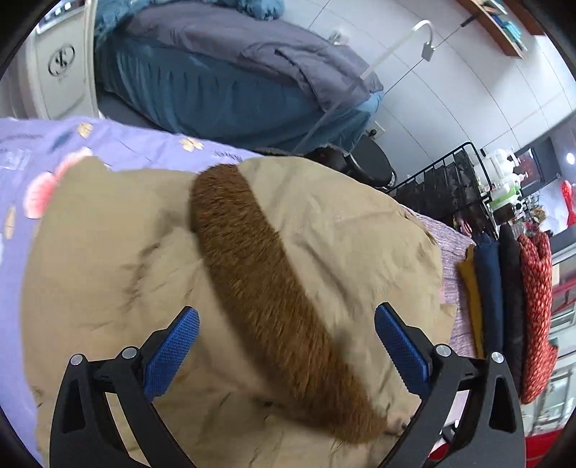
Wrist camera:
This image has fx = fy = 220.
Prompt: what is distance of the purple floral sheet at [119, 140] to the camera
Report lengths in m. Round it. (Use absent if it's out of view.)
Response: about 0.24m

